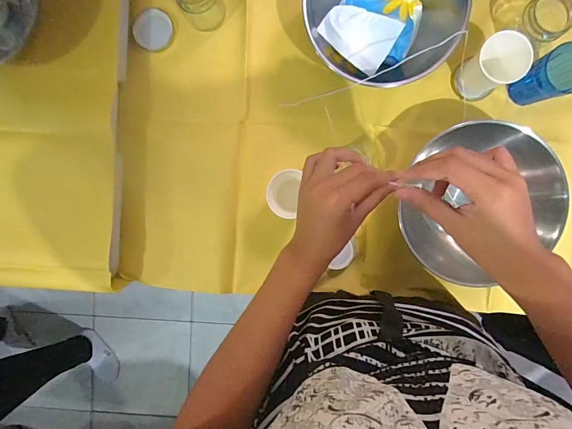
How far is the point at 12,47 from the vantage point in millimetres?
546

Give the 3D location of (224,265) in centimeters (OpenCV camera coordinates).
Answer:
(-11.3, 9.3, 59.1)

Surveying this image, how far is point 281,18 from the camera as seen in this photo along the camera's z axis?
56.5 cm

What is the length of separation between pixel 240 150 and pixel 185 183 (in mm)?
117

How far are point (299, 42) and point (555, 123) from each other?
467mm

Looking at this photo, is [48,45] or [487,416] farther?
[48,45]

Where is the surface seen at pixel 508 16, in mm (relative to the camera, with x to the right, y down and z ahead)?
(374, -331, 555)

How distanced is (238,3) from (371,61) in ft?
0.823

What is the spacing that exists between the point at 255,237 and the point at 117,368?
1.083 meters

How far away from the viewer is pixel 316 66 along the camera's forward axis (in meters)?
0.568

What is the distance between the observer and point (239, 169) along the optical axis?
58.2cm

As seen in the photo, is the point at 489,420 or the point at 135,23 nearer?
the point at 489,420

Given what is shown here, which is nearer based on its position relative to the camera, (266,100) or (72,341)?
(266,100)

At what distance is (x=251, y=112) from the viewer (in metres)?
0.574

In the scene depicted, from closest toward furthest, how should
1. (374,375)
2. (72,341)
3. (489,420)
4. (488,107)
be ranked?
(489,420) < (374,375) < (488,107) < (72,341)

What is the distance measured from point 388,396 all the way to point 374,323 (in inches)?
5.79

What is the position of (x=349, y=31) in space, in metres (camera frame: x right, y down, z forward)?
(0.100, -0.289, 0.525)

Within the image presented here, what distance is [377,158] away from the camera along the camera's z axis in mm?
565

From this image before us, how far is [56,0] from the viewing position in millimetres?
527

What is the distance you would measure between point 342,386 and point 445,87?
526 mm

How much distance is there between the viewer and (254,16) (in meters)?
0.561

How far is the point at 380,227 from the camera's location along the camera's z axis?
56.8 cm

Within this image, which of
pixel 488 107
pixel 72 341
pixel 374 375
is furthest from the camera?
pixel 72 341
